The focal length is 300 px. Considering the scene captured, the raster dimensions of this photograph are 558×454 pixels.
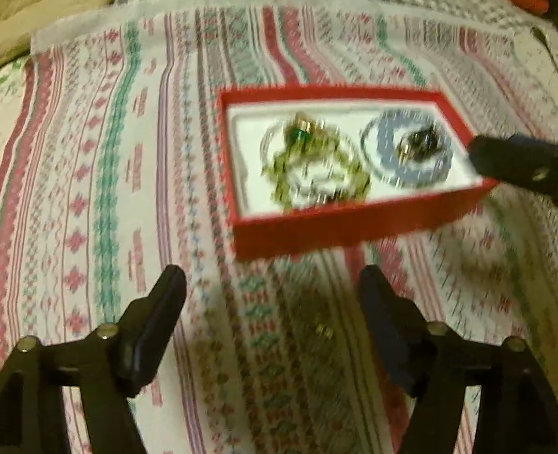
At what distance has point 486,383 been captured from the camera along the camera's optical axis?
0.200 feet

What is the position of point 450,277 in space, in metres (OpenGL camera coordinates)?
(0.124, -0.039, -0.190)

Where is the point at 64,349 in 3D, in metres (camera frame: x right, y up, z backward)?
(-0.061, -0.037, -0.064)

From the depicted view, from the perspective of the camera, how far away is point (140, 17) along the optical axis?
0.246 m

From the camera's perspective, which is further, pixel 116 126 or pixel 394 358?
pixel 116 126

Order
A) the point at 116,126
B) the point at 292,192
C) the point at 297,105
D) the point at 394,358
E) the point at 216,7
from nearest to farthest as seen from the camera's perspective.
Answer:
the point at 394,358, the point at 292,192, the point at 297,105, the point at 116,126, the point at 216,7

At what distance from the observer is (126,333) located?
7.4 centimetres

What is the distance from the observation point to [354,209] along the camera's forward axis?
142 millimetres

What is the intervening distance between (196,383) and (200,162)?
5.86 inches

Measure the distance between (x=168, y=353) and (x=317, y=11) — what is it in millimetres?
373

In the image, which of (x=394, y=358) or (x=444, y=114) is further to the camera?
(x=444, y=114)

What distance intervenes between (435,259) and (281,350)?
124 mm

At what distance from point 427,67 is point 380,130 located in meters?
0.189

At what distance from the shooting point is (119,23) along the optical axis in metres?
0.242

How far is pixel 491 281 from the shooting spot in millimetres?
192

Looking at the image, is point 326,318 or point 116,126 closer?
point 326,318

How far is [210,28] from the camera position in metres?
0.271

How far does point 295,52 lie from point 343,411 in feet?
1.104

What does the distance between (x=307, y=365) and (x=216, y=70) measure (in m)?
0.255

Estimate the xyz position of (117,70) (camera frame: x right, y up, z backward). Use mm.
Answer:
(-180, 169, -262)

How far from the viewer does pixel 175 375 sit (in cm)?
14.9

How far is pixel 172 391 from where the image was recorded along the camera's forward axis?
0.145 meters

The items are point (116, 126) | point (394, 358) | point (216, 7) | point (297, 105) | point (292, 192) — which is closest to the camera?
point (394, 358)
